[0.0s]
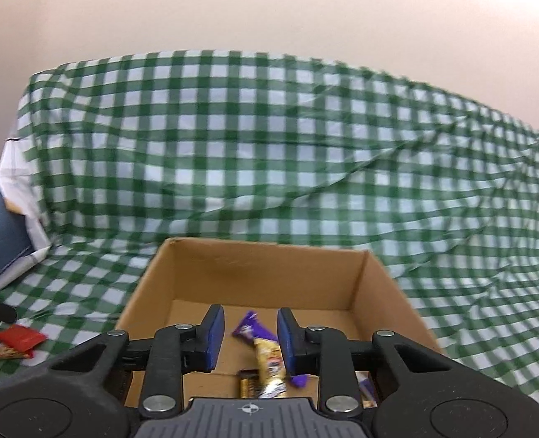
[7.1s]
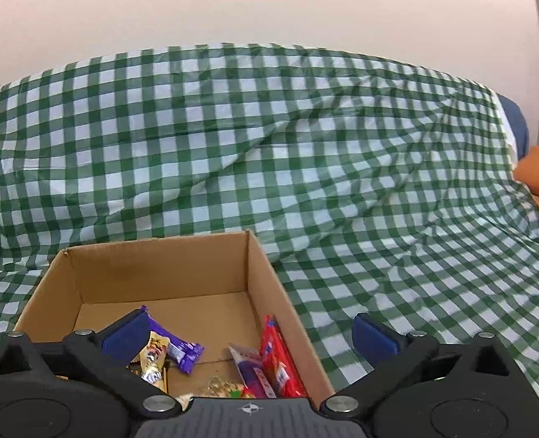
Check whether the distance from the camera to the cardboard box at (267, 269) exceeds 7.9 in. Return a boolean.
true
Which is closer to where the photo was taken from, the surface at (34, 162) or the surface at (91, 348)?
Depth-wise, of the surface at (34, 162) and the surface at (91, 348), the nearer is the surface at (91, 348).
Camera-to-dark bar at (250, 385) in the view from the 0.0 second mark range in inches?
The camera is separated from the dark bar at (250, 385) in the view from the 0.0 second mark by 10.9 in.
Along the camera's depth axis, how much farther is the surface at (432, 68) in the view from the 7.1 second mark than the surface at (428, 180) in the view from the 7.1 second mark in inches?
Subtracting the depth of the surface at (428, 180) in the view from the 7.1 second mark from that of the surface at (432, 68) in the view from the 7.1 second mark gives 4.5 in.
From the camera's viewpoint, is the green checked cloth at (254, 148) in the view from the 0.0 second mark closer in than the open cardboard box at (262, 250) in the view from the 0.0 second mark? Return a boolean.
false
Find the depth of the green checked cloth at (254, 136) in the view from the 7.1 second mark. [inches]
In camera coordinates, the green checked cloth at (254, 136) in the view from the 7.1 second mark has a depth of 24.8 in.
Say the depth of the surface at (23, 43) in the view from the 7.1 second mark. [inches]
The distance between the camera and the surface at (23, 43) in the view from the 7.1 second mark comes out to 20.4 in.
